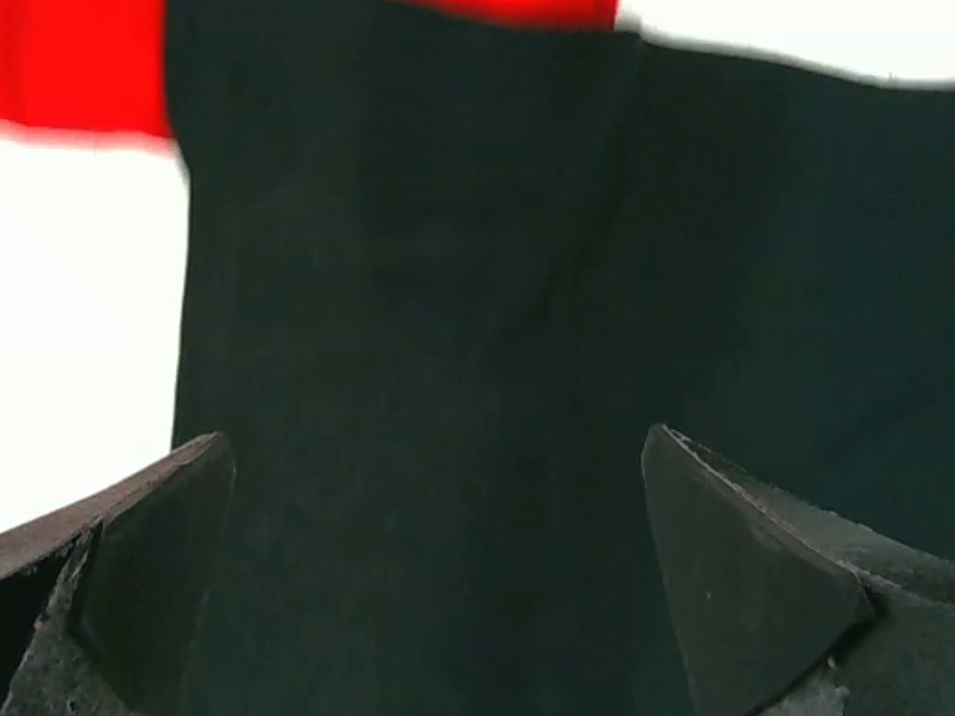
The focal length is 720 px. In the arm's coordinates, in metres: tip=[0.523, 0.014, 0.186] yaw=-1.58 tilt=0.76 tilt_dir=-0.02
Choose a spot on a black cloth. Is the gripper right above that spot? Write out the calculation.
Black cloth: pixel (450, 281)
Spot straight below the gripper: (434, 355)
Error right in the image ≈ 0.007 m
Error up in the image ≈ 0.031 m
Image right, in the arm's axes = (cos(yaw), sin(yaw)) = (cos(-1.58), sin(-1.58)) = (-0.009, -1.000)
Image up, in the arm's axes = (-sin(yaw), cos(yaw)) = (1.000, -0.009)
Move = error right × image right + error up × image up = 0.007 × (-0.009, -1.000) + 0.031 × (1.000, -0.009) = (0.031, -0.007) m
Target = tip + move = (0.523, 0.014) + (0.031, -0.007) = (0.554, 0.007) m
Length of the move = √(0.031² + (-0.007)²) = 0.032 m
Lined up (within 0.02 m)? 0.032 ≥ 0.02, so no
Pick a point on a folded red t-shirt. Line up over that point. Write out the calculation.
Folded red t-shirt: pixel (30, 24)
Spot straight below the gripper: (434, 355)
Error right in the image ≈ -0.150 m
Error up in the image ≈ 0.128 m
Image right, in the arm's axes = (cos(yaw), sin(yaw)) = (cos(-1.58), sin(-1.58)) = (-0.009, -1.000)
Image up, in the arm's axes = (-sin(yaw), cos(yaw)) = (1.000, -0.009)
Move = error right × image right + error up × image up = -0.150 × (-0.009, -1.000) + 0.128 × (1.000, -0.009) = (0.129, 0.149) m
Target = tip + move = (0.523, 0.014) + (0.129, 0.149) = (0.652, 0.163) m
Length of the move = √(0.129² + 0.149²) = 0.197 m
Lined up before the move (within 0.02 m)? 0.197 ≥ 0.02, so no
